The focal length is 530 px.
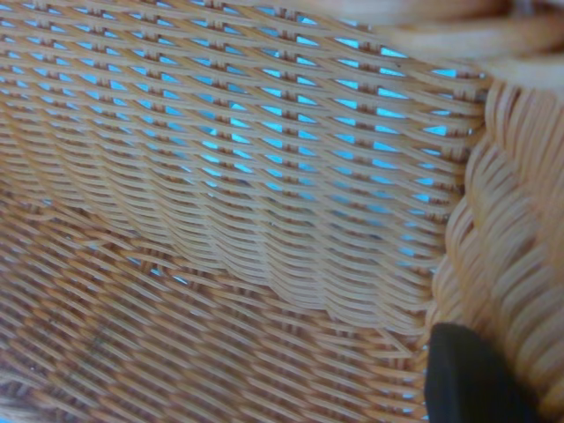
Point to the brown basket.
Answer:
(247, 194)

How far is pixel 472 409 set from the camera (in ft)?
0.29
